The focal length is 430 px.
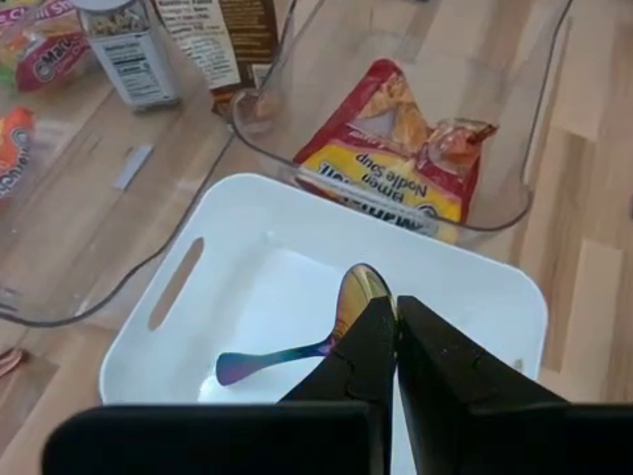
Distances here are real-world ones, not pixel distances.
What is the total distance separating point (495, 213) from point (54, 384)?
0.329 metres

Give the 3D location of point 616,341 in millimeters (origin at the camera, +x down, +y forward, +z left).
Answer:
(75, 286, -217)

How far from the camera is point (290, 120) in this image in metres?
0.365

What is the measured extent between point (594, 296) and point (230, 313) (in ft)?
0.872

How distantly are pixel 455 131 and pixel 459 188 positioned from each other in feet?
0.129

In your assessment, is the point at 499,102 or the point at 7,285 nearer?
the point at 7,285

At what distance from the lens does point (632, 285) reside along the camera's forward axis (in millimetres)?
303

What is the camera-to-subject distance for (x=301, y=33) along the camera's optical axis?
0.409 metres

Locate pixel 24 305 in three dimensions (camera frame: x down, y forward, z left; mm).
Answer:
(45, 302, 194)

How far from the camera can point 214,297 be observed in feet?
0.939

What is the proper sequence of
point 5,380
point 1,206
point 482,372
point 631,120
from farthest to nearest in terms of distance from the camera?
1. point 631,120
2. point 1,206
3. point 5,380
4. point 482,372

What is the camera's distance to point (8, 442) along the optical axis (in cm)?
26.8

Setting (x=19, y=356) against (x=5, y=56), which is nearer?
(x=19, y=356)

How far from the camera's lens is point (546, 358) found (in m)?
0.282

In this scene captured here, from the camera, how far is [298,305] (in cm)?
29.6

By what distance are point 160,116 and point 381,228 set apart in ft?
0.758

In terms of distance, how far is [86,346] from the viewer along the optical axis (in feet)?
0.954

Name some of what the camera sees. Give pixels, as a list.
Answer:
- iridescent spoon [303, 350]
